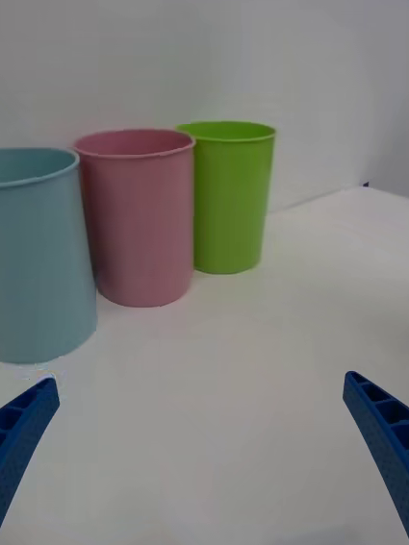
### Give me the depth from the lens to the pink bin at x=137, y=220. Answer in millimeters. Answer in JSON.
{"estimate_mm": 486}

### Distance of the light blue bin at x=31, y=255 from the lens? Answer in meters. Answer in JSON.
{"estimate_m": 0.396}

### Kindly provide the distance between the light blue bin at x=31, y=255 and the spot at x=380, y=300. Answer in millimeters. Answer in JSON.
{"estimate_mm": 496}

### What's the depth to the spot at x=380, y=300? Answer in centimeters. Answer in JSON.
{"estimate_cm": 58.3}

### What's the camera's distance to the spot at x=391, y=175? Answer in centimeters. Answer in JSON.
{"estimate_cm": 115.0}

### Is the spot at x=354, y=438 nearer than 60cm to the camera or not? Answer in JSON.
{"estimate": true}

